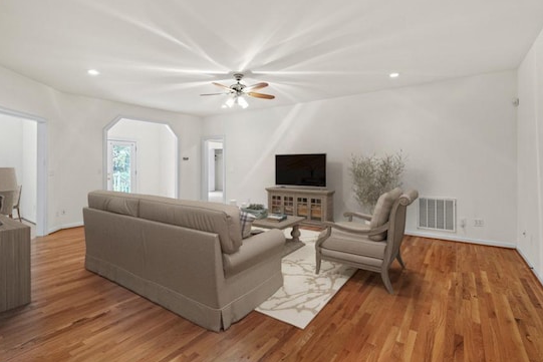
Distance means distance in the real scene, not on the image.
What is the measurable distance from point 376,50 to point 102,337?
3.93m

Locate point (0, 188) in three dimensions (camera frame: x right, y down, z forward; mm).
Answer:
(-2432, 60, 2369)

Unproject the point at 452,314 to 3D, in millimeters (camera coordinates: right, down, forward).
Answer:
(1512, 1114, 2383)

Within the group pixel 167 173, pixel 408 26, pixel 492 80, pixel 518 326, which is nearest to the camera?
pixel 518 326

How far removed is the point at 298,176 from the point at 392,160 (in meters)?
1.86

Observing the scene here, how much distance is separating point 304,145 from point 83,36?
14.1 feet

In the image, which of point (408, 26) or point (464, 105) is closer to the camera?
point (408, 26)

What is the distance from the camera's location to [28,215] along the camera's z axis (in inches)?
234

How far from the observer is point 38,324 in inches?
85.3

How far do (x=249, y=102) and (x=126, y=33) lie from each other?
134 inches

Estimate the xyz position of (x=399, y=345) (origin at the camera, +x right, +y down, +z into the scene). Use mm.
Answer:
(892, 1143, 1976)

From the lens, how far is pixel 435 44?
3.15 meters

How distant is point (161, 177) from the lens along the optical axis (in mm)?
8687

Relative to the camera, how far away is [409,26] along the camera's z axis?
8.86ft

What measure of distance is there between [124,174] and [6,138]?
2.75 m

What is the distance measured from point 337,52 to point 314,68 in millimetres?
602

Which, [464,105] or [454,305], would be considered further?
[464,105]

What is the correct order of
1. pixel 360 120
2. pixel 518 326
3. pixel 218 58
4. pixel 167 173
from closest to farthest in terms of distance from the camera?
pixel 518 326 < pixel 218 58 < pixel 360 120 < pixel 167 173

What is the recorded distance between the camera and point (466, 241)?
4.49 meters

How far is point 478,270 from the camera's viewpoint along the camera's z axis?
336cm

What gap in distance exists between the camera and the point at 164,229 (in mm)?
2309

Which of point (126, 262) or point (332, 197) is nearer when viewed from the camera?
point (126, 262)

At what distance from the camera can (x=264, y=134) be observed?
6626 mm
